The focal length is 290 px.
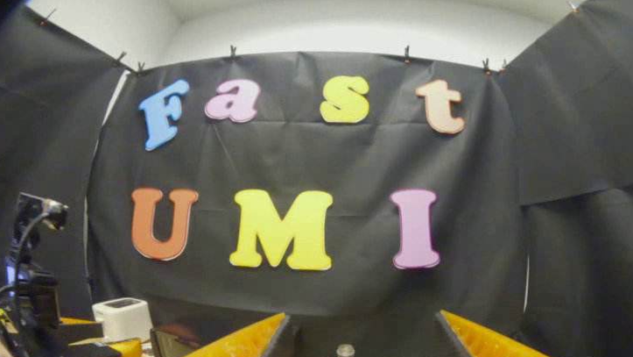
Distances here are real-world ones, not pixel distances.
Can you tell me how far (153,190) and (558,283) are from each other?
148.7 centimetres

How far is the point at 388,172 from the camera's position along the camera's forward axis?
0.95 m

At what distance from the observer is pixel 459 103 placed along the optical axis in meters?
1.01

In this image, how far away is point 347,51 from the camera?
1.15m

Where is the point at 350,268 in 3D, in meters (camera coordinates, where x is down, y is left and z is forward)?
(0.329, -0.106, 0.860)

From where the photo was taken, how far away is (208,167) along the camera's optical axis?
39.59 inches

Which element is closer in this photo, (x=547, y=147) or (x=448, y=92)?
(x=547, y=147)

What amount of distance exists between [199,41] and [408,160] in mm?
1621

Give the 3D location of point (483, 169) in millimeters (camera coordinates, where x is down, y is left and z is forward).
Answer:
(-52, -621, 923)

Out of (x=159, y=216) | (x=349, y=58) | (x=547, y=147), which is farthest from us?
(x=349, y=58)

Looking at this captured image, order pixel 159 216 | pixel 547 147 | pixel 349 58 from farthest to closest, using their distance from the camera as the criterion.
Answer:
pixel 349 58
pixel 159 216
pixel 547 147

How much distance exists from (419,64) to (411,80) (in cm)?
12.7

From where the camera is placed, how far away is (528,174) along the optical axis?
0.82 metres

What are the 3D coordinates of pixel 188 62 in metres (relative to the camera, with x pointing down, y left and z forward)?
(-0.636, 0.628, 1.141)

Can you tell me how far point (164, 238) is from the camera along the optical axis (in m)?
0.93

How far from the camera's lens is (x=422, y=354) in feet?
2.40

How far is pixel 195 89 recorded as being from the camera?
1.10 metres

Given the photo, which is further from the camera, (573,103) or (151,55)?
(151,55)

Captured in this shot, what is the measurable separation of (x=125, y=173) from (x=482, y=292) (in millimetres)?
1504

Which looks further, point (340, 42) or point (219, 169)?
point (340, 42)

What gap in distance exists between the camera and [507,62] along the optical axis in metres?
1.02

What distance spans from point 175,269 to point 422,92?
122.1cm

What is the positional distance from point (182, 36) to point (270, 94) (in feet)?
4.13
